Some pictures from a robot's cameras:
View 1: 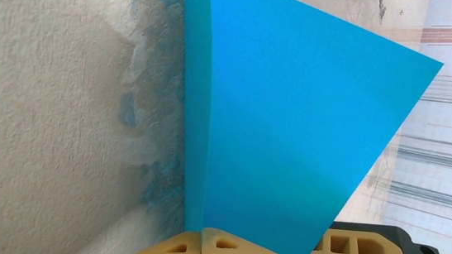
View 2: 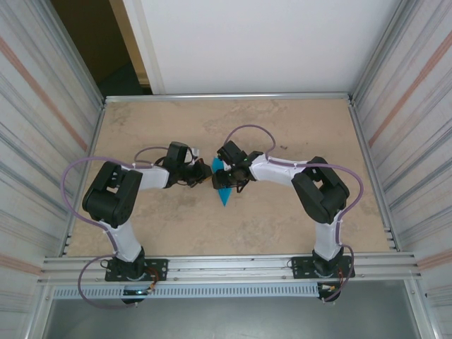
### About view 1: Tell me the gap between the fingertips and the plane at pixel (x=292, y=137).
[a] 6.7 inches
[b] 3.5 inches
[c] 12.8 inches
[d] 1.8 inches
[d]

